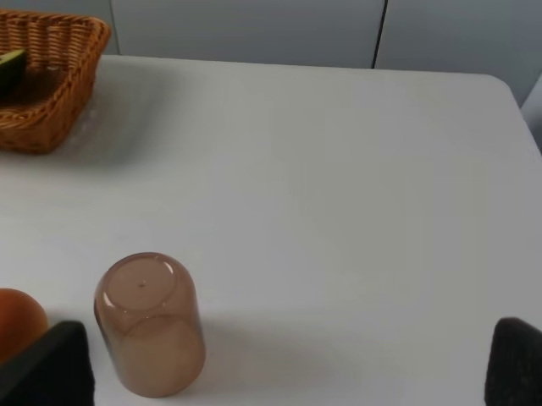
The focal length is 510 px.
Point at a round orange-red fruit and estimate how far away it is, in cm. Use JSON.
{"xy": [15, 317], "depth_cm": 36.1}
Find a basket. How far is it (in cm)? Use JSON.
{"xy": [51, 76], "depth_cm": 61.6}
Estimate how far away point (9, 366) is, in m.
0.098
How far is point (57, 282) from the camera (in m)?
0.435
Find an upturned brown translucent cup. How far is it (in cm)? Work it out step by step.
Position in the image: (151, 323)
Edges: (102, 334), (199, 316)
Apparent size = √((199 - 102)² + (334 - 316)²) = 99 px
True size ≈ 6.1 cm
Distance = focal length × true size / apparent size = 510 × 6.1 / 99 = 31.4 cm
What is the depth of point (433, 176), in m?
0.543
